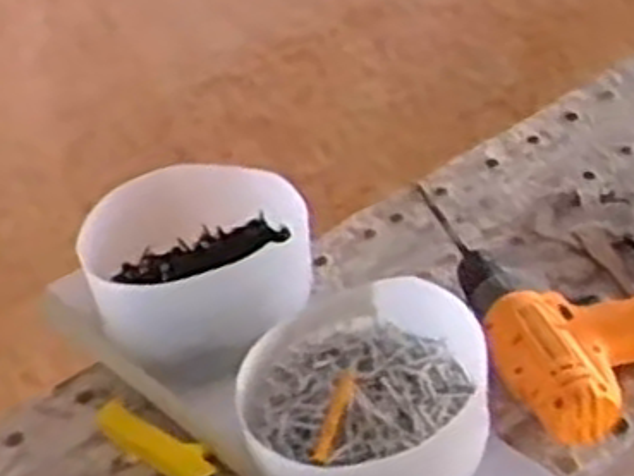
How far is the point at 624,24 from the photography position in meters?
1.443

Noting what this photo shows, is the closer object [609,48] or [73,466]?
[73,466]

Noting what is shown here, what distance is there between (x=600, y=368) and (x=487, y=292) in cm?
11.4

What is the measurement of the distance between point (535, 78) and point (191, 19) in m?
0.499

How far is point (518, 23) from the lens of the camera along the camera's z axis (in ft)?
4.314

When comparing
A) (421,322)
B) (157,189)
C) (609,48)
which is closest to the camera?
(421,322)

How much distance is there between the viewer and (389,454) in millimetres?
695

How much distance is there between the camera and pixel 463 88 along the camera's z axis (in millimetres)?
1311

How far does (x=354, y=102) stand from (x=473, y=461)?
22.44 inches

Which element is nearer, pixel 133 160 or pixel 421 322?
pixel 421 322

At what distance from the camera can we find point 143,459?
2.671ft

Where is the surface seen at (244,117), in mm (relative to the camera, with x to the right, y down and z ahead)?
(-69, -116, 1124)

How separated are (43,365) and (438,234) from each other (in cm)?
42.7

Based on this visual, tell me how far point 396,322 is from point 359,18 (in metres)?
0.471

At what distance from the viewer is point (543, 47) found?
1373 millimetres

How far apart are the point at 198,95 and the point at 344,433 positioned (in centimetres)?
46.5

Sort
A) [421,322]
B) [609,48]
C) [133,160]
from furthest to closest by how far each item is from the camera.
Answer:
1. [609,48]
2. [133,160]
3. [421,322]

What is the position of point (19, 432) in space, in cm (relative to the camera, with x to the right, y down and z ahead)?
(-20.9, 13.6, 85.0)

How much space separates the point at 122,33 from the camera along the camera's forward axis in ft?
3.367

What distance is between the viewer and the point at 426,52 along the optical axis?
4.038 ft

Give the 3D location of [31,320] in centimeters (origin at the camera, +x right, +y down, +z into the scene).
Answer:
(-26.5, 7.6, 112.0)

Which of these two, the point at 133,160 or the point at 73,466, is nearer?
the point at 73,466

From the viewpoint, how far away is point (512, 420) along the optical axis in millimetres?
806
